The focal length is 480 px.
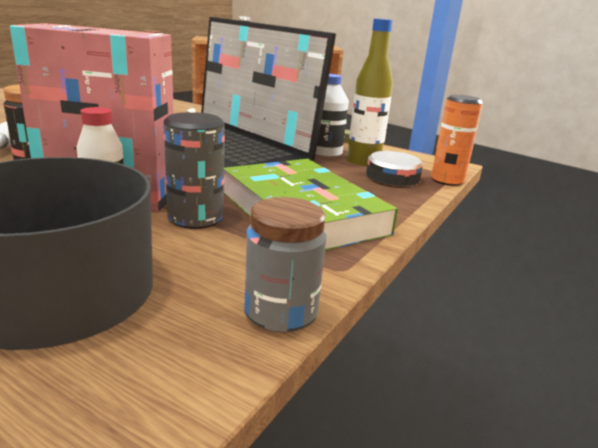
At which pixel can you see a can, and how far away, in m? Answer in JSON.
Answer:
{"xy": [456, 139], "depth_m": 0.730}

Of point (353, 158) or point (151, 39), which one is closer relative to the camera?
point (151, 39)

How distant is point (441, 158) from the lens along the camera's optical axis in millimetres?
753

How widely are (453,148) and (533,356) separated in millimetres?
954

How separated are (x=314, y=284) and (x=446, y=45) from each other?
2.60 metres

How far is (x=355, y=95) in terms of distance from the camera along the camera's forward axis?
79.9 cm

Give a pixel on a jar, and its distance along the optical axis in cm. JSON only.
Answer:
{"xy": [284, 263], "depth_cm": 36.1}

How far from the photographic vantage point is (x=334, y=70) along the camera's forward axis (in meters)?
2.45

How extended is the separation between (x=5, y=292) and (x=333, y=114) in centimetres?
61.4

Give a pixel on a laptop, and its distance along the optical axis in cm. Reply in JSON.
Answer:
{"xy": [266, 88], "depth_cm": 85.1}

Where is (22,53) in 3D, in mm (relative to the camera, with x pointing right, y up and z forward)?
(-303, 186, 527)

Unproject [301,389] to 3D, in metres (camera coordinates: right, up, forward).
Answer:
(0.007, -0.419, 1.222)

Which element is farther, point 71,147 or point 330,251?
point 71,147

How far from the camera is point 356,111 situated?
2.622 ft

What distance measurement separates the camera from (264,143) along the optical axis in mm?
864

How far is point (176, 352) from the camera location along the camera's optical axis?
1.193 ft

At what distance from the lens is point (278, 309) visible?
1.243 ft

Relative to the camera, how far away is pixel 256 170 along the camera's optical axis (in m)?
0.65

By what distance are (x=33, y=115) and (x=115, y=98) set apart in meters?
0.10

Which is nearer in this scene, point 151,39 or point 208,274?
point 208,274
